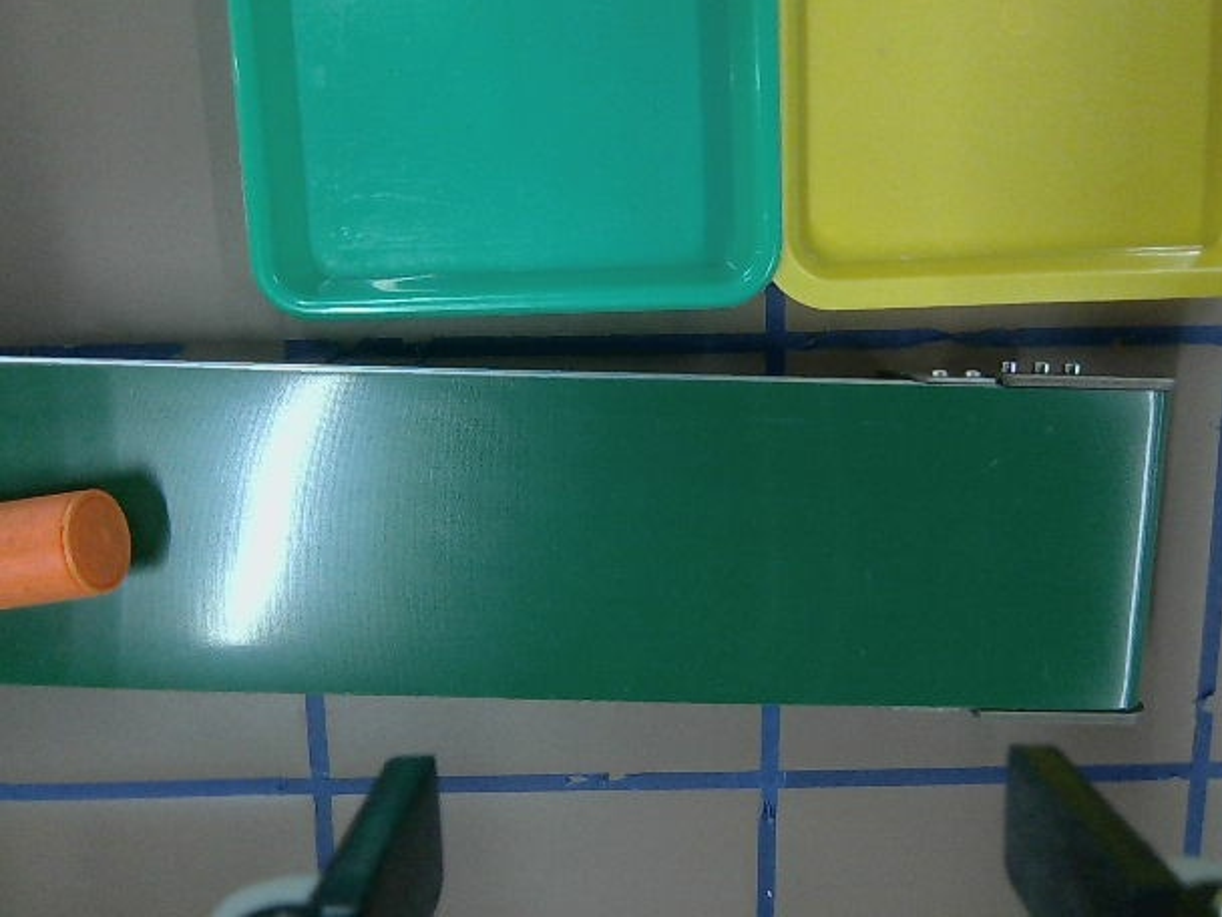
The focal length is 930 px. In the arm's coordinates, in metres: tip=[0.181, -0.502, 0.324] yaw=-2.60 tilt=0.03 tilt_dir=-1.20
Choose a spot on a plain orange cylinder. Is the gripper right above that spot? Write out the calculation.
Plain orange cylinder: pixel (65, 543)
Going straight down, the gripper lands at: (673, 516)
Gap right in the image ≈ -0.253 m
Gap up in the image ≈ 0.000 m
Image right, in the arm's axes = (cos(yaw), sin(yaw)) = (cos(-2.60), sin(-2.60)) = (-0.857, -0.516)
Image up, in the arm's axes = (-sin(yaw), cos(yaw)) = (0.516, -0.857)
Move = gap right · image right + gap up · image up = -0.253 · (-0.857, -0.516) + 0.000 · (0.516, -0.857) = (0.217, 0.131) m
Target = tip + move = (0.181, -0.502) + (0.217, 0.131) = (0.398, -0.371) m
Length of the move = √(0.217² + 0.131²) = 0.253 m
Lined up (within 0.02 m)? 0.253 ≥ 0.02, so no
